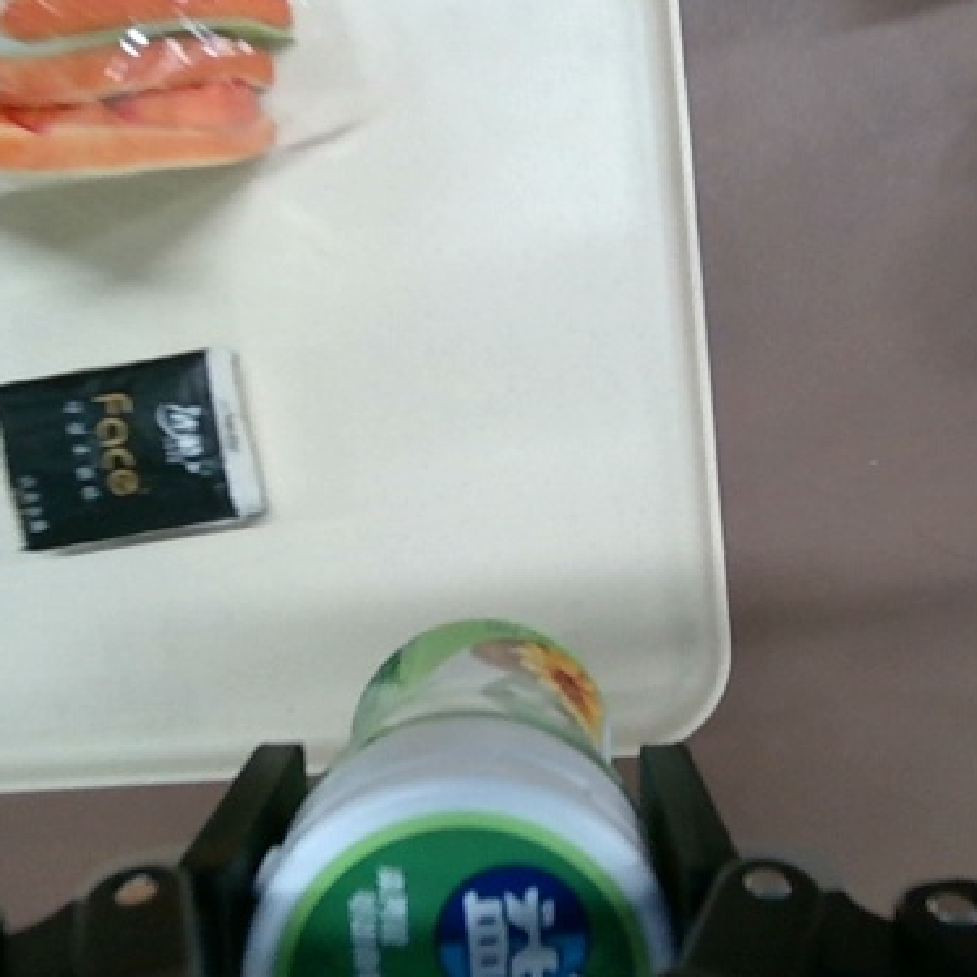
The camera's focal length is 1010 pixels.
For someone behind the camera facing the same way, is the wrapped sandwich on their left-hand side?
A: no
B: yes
B
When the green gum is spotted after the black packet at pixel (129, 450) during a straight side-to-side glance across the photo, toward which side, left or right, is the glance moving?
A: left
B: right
B
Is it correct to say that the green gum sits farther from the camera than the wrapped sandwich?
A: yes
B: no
B
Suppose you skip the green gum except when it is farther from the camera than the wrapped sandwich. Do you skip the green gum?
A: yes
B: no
A
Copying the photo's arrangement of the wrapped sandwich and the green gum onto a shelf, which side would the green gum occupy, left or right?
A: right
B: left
A
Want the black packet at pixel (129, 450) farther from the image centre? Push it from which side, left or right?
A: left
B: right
B
